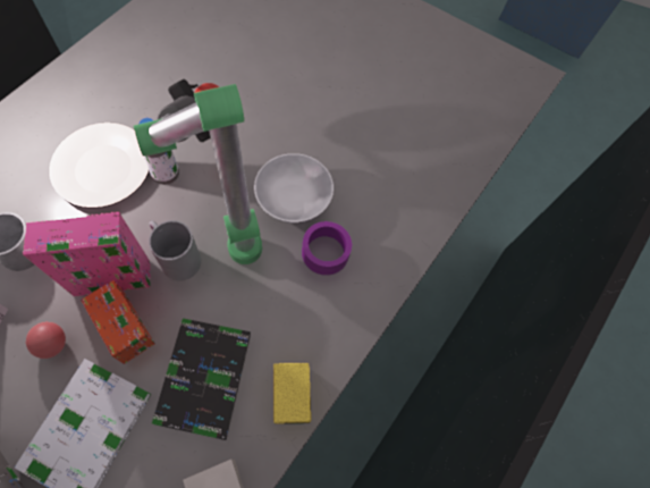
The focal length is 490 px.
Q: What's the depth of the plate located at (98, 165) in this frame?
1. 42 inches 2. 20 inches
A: 1
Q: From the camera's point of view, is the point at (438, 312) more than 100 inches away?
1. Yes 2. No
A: 2
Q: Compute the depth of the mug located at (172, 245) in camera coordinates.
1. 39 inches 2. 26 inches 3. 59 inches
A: 1
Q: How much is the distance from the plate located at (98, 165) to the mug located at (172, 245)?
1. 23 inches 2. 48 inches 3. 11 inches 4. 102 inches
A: 3
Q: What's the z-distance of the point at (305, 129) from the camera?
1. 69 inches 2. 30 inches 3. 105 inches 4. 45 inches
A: 4
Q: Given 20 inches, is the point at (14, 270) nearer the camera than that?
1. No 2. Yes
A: 1
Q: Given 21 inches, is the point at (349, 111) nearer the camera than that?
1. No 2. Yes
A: 1
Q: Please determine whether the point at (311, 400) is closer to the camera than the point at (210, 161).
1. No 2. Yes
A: 2
